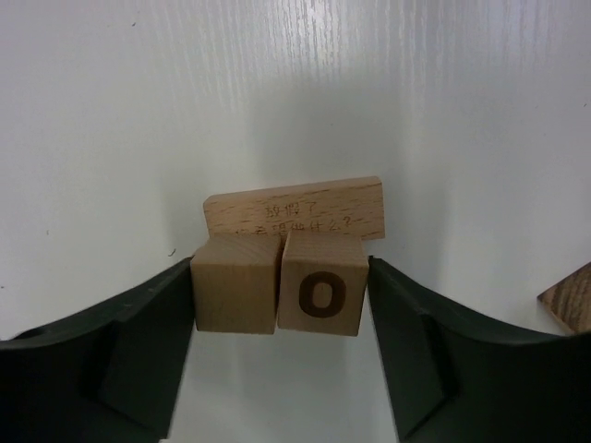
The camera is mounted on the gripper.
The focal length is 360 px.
Check whether the distance from the camera to pixel x=525, y=283 is below 400 mm. Reply YES or NO.
YES
Need to know if the flat tan plank seen at x=295, y=210 is further from the camera than pixel x=125, y=353. Reply YES or NO.
YES
Can you estimate how far pixel x=253, y=428 is from the flat tan plank seen at x=295, y=210 in mm?
Approximately 139 mm
Given 100 mm, is pixel x=463, y=286 nearer the camera than that? Reply YES or NO.
NO
how much farther is pixel x=253, y=428 compared to pixel x=564, y=59
In mm, please.
Approximately 69 mm
What's the distance from my viewpoint to pixel x=509, y=317 in mm?
Approximately 175 mm
Less than 250 mm between the lens and pixel x=467, y=245? Reply YES or NO.
YES
